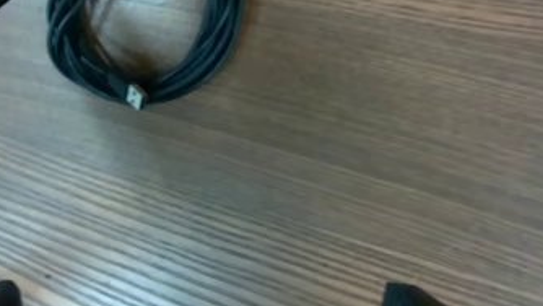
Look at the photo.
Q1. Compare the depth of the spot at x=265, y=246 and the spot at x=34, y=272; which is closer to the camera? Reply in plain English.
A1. Between the spot at x=265, y=246 and the spot at x=34, y=272, the one more in the foreground is the spot at x=265, y=246.

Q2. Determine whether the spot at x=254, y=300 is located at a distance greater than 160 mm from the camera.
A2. Yep

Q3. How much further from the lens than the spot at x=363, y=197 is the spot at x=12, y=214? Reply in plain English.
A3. The distance from the camera to the spot at x=12, y=214 exceeds that to the spot at x=363, y=197 by 70 mm.

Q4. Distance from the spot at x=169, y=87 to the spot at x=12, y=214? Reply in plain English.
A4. Going straight from the spot at x=12, y=214 to the spot at x=169, y=87 covers 162 mm.

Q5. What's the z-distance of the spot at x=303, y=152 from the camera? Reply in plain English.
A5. The spot at x=303, y=152 is at a depth of 297 mm.

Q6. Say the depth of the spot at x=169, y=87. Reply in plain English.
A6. The camera is separated from the spot at x=169, y=87 by 300 mm.

